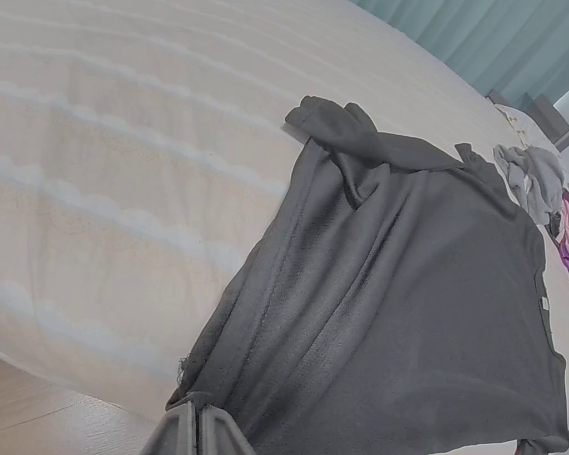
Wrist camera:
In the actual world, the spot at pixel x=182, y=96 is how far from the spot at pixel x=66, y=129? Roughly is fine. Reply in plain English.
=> The straight-line distance between the spot at pixel x=182, y=96 and the spot at pixel x=66, y=129 is 0.11 meters.
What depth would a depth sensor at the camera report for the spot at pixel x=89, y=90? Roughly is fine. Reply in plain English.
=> The camera sees the spot at pixel x=89, y=90 at a depth of 0.21 meters.
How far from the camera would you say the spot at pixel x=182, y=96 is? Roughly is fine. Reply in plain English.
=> Along the camera's viewing axis, the spot at pixel x=182, y=96 is 0.25 meters out.
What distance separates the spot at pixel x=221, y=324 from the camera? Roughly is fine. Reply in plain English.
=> In camera coordinates, the spot at pixel x=221, y=324 has a depth of 0.16 meters.
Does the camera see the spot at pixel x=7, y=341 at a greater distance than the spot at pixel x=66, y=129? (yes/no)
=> No
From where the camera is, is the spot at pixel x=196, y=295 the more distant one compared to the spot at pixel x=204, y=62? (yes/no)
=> No
